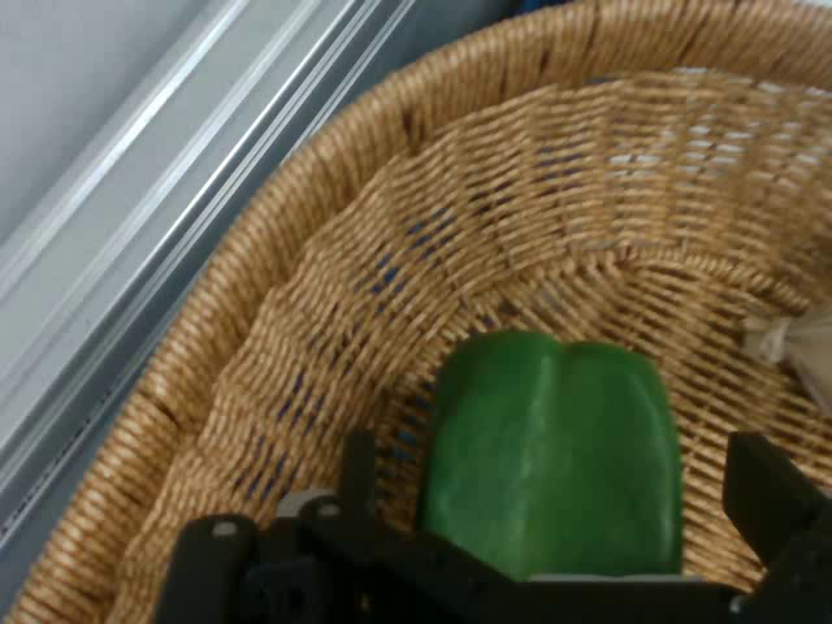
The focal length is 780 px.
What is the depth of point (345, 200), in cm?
20.8
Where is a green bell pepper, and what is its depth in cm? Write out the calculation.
Position in the image: (553, 449)
Endpoints: (428, 456), (679, 456)
Span in the image = 679 − 428 = 251 px
Physical span ≈ 5.6 cm
Depth = focal length × physical span / span in the image = 780 × 5.6 / 251 = 17.4 cm
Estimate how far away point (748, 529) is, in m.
0.16
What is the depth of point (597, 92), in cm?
22.6
